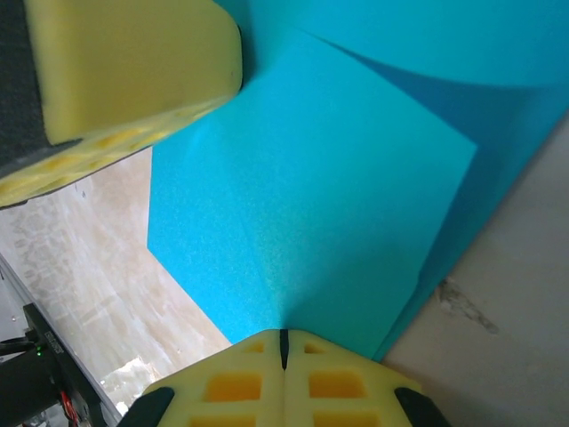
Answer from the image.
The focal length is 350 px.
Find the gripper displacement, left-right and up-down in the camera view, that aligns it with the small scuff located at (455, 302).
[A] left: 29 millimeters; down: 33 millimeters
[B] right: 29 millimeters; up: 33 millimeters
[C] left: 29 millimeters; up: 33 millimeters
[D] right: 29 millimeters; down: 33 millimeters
[B] right: 29 millimeters; up: 33 millimeters
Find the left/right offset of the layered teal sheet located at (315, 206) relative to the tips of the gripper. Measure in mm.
right: 6 millimeters
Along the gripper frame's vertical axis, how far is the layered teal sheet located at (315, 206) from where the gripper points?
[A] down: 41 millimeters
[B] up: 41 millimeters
[B] up: 41 millimeters
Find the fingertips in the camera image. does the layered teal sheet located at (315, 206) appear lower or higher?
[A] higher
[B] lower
[A] higher
